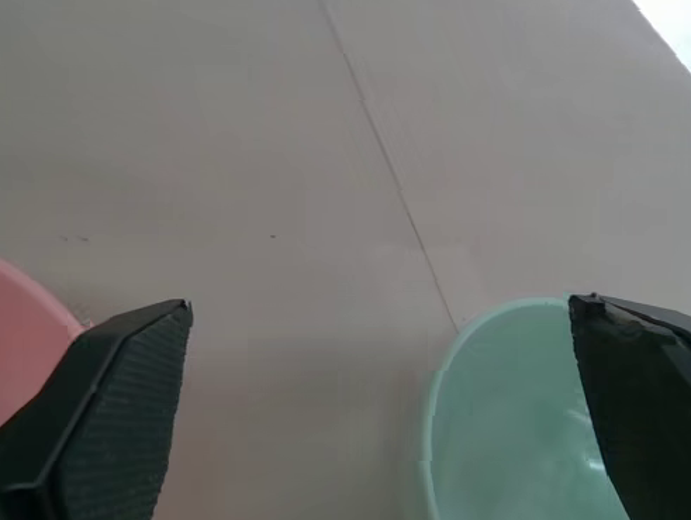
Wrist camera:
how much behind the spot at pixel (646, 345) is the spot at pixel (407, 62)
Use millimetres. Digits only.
288
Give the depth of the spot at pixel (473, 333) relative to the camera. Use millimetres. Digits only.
182
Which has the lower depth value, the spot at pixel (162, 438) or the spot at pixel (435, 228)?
spot at pixel (162, 438)
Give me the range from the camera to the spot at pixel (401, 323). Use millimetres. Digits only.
250
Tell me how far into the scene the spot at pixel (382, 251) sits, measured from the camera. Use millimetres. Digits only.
269
